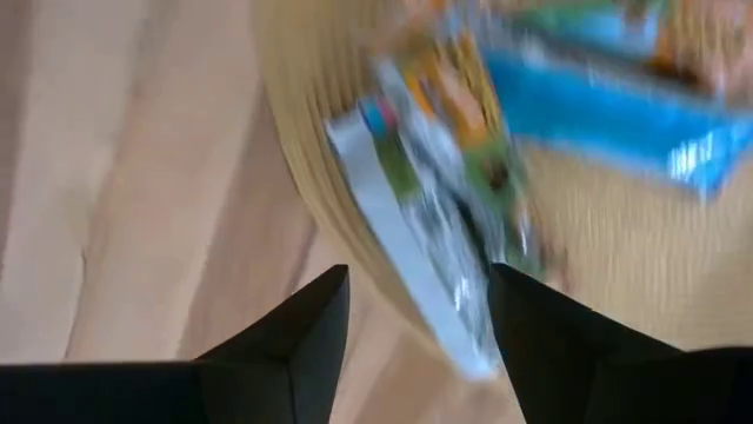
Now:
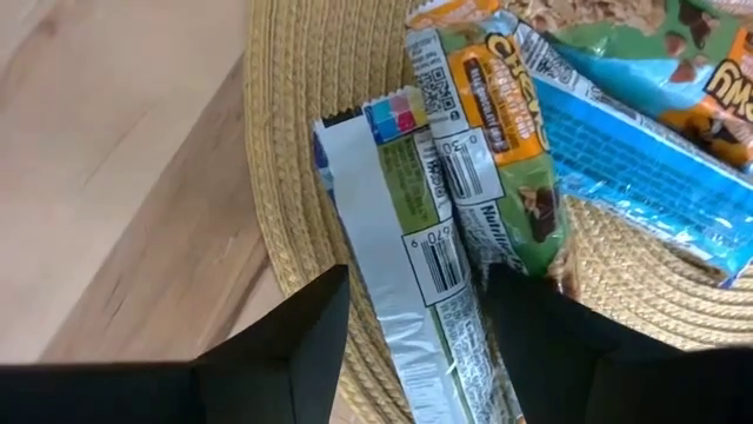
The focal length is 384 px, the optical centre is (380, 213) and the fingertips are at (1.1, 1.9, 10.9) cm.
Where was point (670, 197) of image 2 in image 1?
[631, 132]
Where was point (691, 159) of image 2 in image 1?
[646, 104]
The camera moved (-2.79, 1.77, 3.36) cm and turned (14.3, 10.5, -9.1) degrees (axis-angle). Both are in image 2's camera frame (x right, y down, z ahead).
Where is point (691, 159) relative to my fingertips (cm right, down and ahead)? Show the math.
In image 1: (646, 104)
Lens distortion: small
With the camera's turn undone = (646, 104) rotated by (-14.3, -10.5, 9.1) degrees = (553, 241)
Shift in x = 553 − 691 = -138 px
Pixels from centre = 553 − 380 = 173 px
Depth = (focal length × move right − pixels from centre × move ahead) ÷ shift = (384 × (-2.79) − 173 × 3.36) ÷ (-138) = (-1071.36 − 581.28) ÷ (-138) = -1652.64 ÷ (-138) = 12.0 cm
Right of the camera ≈ 9.9 cm
Down from the camera ≈ -1.7 cm
From the fingertips = (right, down, depth) − fingertips = (9.9, -1.7, 12.0) − (1.1, 1.9, 10.9) = (8.8, -3.6, 1.1) cm
If I closed now, would that point be between the fingertips? no
